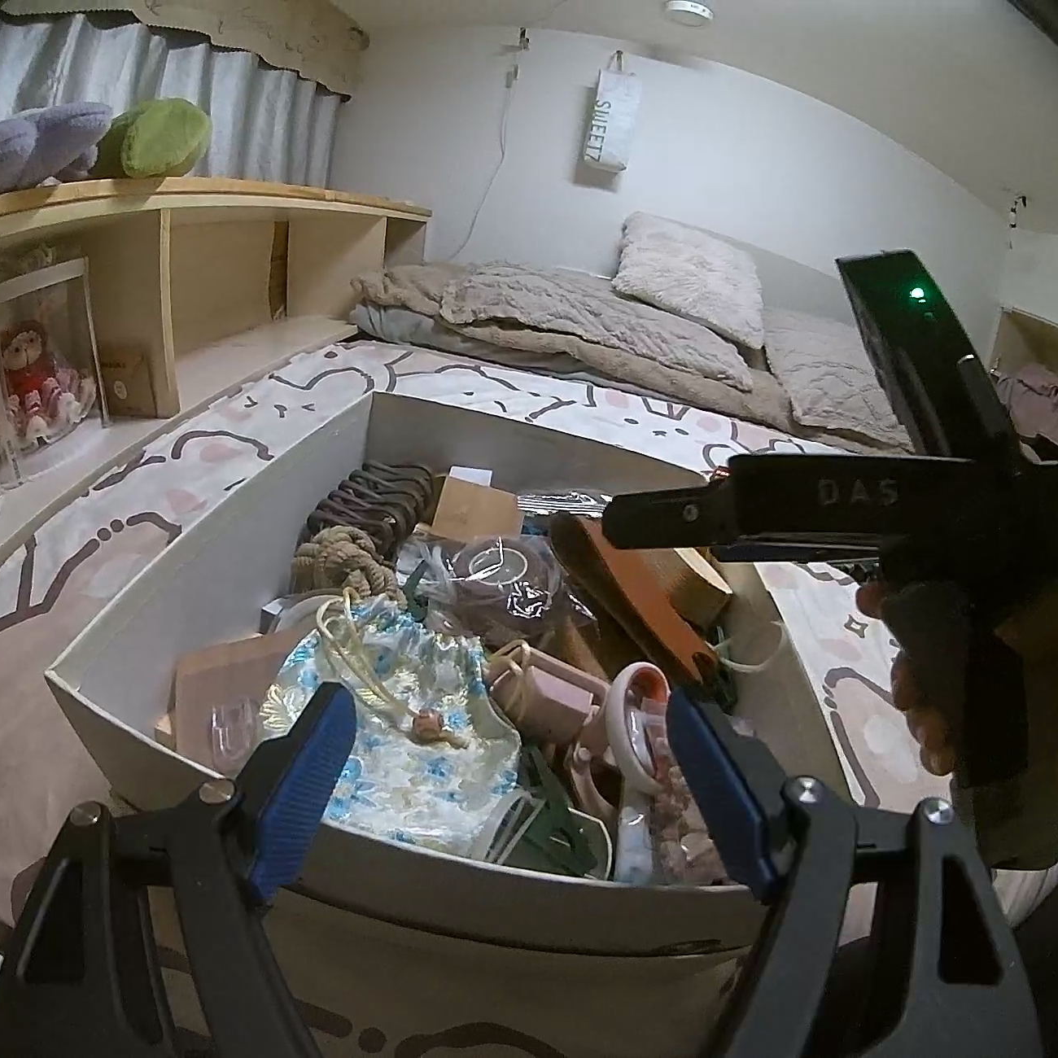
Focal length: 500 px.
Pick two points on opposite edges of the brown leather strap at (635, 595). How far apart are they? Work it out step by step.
Physical span ≈ 10.7 cm
Edges: (560, 514), (708, 674)
Span in the image = √((708 − 560)² + (674 − 514)²) = 218 px
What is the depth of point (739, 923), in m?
0.117
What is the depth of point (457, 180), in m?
1.091
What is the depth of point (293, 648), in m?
0.172
